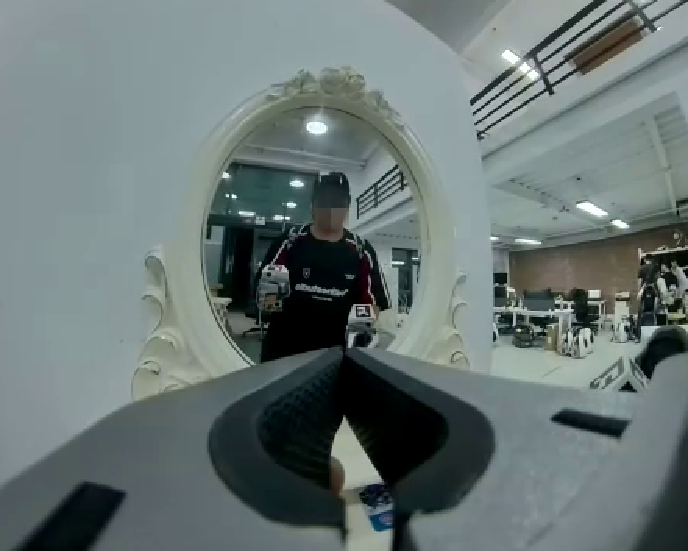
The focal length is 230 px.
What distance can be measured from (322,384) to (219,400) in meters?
0.042

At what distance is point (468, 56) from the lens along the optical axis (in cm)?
307.3

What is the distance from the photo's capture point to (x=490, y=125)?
7.781 ft

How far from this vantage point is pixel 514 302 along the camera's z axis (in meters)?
4.680

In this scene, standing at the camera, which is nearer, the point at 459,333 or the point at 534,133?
the point at 459,333

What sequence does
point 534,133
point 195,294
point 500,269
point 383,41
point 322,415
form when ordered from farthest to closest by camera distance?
point 500,269 → point 534,133 → point 383,41 → point 195,294 → point 322,415

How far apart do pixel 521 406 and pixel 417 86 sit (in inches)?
29.59

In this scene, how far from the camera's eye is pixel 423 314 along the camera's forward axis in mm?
483

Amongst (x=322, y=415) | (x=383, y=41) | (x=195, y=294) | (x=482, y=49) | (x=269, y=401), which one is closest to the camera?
(x=269, y=401)

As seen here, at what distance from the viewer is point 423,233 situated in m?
0.521

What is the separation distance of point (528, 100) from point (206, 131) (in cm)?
333.4

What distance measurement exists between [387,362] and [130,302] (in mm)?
428

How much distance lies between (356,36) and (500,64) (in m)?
5.312

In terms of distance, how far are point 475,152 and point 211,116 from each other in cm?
70.5

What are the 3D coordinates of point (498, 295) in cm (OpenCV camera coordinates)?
(350.4, 55.1, 490.1)

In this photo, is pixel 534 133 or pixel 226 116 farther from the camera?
pixel 534 133

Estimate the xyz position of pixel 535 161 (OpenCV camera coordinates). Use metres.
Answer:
(2.145, -1.172, 1.992)

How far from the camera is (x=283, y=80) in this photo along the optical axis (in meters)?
0.384

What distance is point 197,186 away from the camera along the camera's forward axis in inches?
13.16

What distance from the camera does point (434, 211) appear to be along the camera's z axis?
49.0 cm

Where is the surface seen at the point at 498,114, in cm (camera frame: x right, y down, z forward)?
(209.1, -204.7, 235.1)

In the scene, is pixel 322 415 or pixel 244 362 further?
pixel 244 362

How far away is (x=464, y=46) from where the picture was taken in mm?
2472
